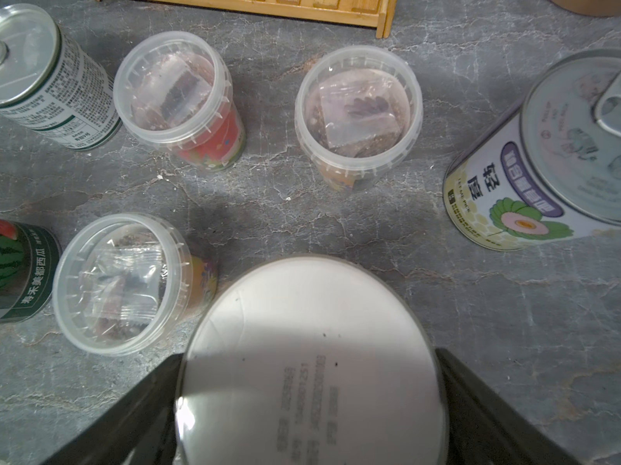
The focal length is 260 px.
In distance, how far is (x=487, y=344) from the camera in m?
0.17

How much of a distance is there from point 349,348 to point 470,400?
0.04 meters

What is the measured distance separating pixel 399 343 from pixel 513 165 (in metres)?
0.10

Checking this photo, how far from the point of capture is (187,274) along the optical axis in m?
0.14

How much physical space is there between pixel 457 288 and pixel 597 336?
3.40 inches

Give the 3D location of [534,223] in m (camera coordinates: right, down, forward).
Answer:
(0.110, -0.004, 0.129)

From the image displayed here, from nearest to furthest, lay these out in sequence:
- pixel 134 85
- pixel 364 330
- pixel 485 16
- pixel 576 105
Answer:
pixel 364 330 → pixel 576 105 → pixel 134 85 → pixel 485 16

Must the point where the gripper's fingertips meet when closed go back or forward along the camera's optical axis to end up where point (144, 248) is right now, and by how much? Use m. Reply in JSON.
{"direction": "forward", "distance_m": 0.044}

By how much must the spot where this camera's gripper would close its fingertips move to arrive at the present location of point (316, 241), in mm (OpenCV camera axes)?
(5, -42, 98)

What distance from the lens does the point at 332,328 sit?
8.2 centimetres

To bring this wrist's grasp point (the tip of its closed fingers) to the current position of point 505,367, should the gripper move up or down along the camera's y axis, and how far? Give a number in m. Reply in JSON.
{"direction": "down", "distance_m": 0.033}

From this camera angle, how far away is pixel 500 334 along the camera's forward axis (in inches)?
6.85

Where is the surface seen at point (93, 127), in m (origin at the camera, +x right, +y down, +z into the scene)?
(-0.177, -0.080, 0.209)

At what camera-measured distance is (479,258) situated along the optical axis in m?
0.18

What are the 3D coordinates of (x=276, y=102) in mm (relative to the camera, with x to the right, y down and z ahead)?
(-28, -103, 218)

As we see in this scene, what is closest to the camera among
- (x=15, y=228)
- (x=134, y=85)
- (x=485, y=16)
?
(x=134, y=85)

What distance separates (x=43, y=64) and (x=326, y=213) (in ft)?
0.71

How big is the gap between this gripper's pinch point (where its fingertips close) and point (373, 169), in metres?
0.10

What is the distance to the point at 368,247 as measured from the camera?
0.19 m

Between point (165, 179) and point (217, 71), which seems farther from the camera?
point (165, 179)

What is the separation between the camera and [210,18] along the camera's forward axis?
0.785ft

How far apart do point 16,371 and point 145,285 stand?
0.17 m

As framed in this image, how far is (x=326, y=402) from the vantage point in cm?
7.6

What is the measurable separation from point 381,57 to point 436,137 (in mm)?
83

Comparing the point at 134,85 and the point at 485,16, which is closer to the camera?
the point at 134,85

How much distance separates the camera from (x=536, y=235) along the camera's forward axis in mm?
138
